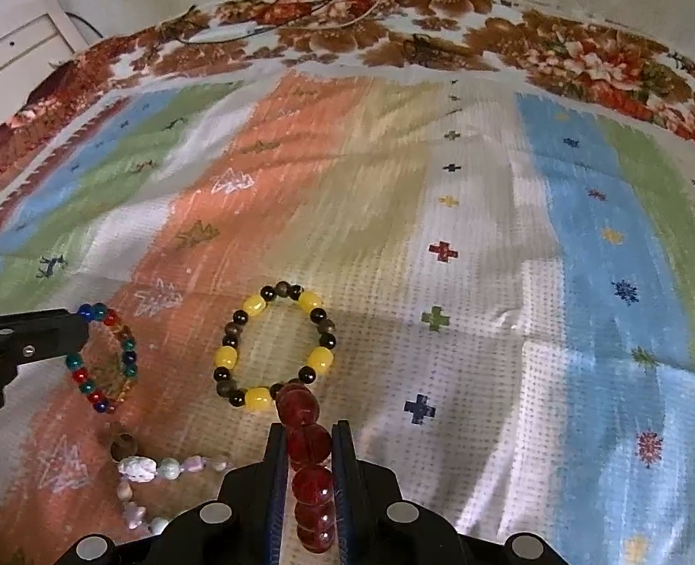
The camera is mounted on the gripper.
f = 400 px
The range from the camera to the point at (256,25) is 719 millimeters.
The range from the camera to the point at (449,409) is 199 millimeters.
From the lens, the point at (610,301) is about 236 millimeters away.
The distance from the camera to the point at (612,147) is 391 millimeters.
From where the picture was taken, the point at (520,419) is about 190 millimeters away.
